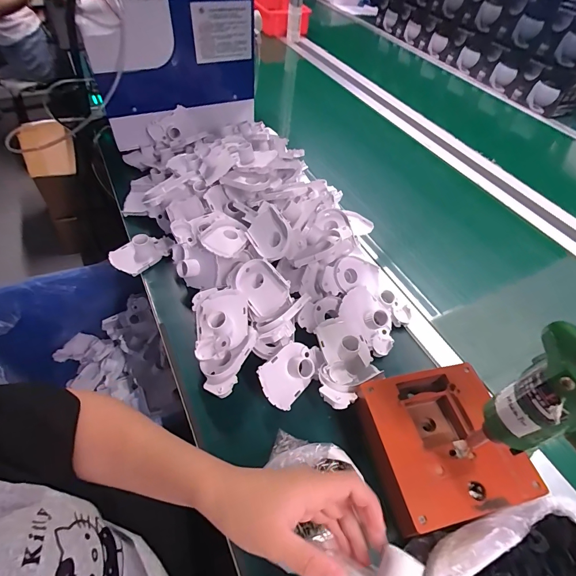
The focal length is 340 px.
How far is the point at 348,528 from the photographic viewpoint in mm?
283

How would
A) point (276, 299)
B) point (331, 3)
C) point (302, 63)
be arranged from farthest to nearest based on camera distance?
1. point (331, 3)
2. point (302, 63)
3. point (276, 299)

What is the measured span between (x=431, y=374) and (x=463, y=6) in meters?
1.356

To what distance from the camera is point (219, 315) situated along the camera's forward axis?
0.452 meters

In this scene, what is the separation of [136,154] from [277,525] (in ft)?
2.500

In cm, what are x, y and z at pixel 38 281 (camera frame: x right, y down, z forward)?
(-50.7, -1.2, 70.0)

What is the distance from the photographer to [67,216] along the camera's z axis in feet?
4.336

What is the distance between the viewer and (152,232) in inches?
24.46

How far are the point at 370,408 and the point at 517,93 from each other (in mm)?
1227

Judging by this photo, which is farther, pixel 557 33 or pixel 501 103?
pixel 501 103

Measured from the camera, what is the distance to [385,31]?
4.769 feet

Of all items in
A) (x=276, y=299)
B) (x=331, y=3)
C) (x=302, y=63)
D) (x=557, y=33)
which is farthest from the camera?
(x=331, y=3)

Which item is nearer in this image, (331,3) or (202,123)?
(202,123)

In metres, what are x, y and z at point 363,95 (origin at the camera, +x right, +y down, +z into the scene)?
(0.257, -0.658, 1.176)

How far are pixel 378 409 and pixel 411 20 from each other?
5.155ft

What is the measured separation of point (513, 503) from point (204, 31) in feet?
2.746

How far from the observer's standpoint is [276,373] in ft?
1.465

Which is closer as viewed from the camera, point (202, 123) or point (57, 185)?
point (202, 123)

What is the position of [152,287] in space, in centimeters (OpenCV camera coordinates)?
(-22.5, -0.1, 57.1)

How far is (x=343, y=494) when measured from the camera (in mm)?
252

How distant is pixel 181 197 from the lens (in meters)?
0.621

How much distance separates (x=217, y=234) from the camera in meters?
0.547

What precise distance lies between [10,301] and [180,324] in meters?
0.428
